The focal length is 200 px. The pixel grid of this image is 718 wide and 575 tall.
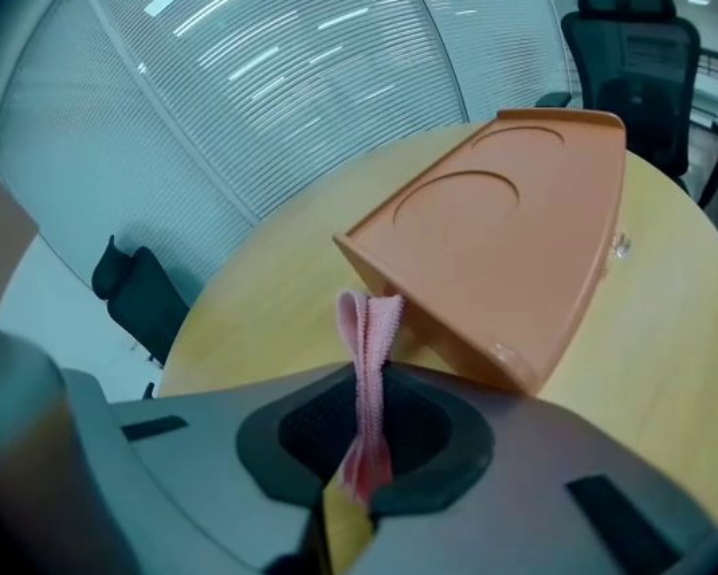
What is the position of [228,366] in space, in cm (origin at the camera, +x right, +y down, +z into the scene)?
(-18.3, 11.3, 25.8)

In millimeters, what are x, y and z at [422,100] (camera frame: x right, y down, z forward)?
(259, -798, 627)

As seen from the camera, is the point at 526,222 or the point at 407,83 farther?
the point at 407,83

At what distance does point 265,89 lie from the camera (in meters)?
0.497

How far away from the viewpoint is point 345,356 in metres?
0.174

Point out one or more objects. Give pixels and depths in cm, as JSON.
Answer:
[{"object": "pink cloth", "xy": [368, 341], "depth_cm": 9.5}, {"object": "orange box", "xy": [513, 234], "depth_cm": 7.9}]

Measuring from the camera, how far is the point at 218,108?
0.491m

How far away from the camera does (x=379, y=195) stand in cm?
33.4

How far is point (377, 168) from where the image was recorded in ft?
1.428

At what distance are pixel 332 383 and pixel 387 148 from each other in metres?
0.645

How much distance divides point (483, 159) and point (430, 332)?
143 millimetres

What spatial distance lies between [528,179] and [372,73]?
875mm

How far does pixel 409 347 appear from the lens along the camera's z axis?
150mm

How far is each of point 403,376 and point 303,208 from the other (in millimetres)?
525

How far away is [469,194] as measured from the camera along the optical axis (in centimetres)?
11.2

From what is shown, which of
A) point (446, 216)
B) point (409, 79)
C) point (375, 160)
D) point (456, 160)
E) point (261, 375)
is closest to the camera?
point (446, 216)

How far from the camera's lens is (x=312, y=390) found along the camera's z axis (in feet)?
0.248

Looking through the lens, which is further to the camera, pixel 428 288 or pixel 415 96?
pixel 415 96
